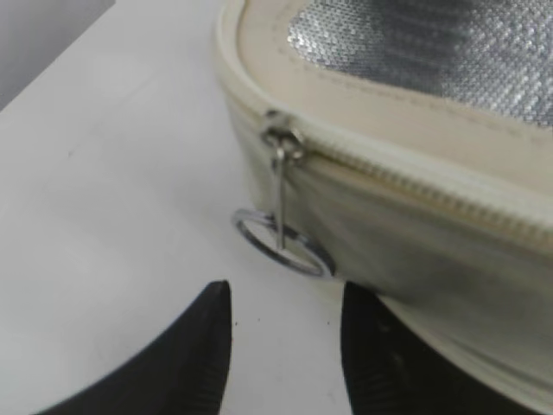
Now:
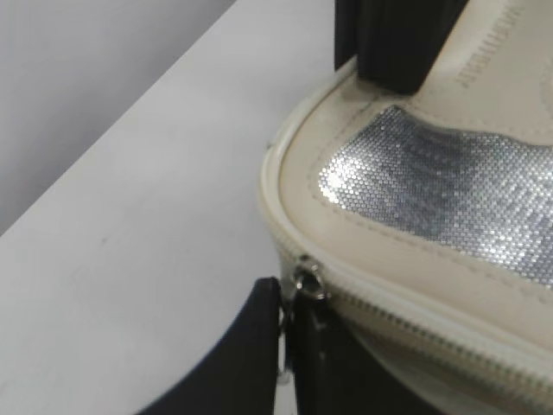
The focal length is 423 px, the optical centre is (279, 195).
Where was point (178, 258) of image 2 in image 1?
[148, 166]
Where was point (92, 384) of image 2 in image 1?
[54, 286]
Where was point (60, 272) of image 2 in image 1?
[23, 177]
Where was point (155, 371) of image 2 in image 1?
[120, 275]
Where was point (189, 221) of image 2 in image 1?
[162, 129]
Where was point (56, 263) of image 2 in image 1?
[20, 167]
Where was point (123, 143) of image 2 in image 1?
[94, 48]
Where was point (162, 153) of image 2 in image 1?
[136, 58]
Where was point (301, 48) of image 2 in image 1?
out of view
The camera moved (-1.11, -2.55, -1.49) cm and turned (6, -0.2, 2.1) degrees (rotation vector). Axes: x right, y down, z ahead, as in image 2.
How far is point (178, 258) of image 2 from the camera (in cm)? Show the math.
Same point in image 1: (148, 166)
Lens distortion: small
Without the rotation = (148, 166) rotated by (-6, 0.2, -2.1) degrees = (150, 215)
Parallax in y = 215 - 258 = -43 px
Pixels from centre = 215 - 195 = 20 px
Depth = (focal length * move down - pixels from centre * move ahead) / parallax = (423 * (-2.55) - 20 * (-1.49)) / (-43) = (-1078.65 - (-29.8)) / (-43) = -1048.85 / (-43) = 24.4 cm
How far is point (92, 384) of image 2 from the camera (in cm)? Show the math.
Same point in image 1: (54, 286)
Lens distortion: small
Without the rotation = (54, 286) rotated by (-6, 0.2, -2.1) degrees = (54, 342)
Parallax in y = 342 - 384 = -42 px
Pixels from centre = 342 - 195 = 147 px
Depth = (focal length * move down - pixels from centre * move ahead) / parallax = (423 * (-2.55) - 147 * (-1.49)) / (-42) = (-1078.65 - (-219.03)) / (-42) = -859.62 / (-42) = 20.5 cm
